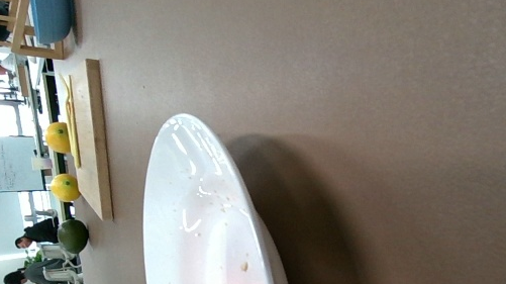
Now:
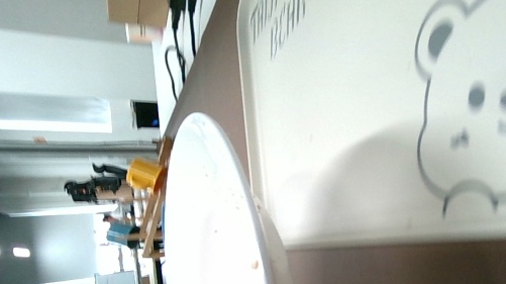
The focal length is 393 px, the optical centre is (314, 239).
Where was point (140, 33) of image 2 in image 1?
out of view
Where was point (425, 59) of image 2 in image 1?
out of view
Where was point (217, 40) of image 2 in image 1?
out of view
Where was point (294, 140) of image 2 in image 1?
out of view
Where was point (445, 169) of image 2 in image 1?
out of view
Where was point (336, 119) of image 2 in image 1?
out of view
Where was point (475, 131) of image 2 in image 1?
out of view
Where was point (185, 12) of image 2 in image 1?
out of view
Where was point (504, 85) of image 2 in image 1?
out of view
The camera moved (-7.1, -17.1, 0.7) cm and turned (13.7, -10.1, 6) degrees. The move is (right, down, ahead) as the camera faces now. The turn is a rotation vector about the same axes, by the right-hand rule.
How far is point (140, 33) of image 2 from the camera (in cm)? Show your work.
In image 1: out of view, so can't triangulate
Estimated depth ≈ 106.8 cm
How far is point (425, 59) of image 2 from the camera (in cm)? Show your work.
In image 1: out of view, so can't triangulate
Estimated depth ≈ 19.4 cm
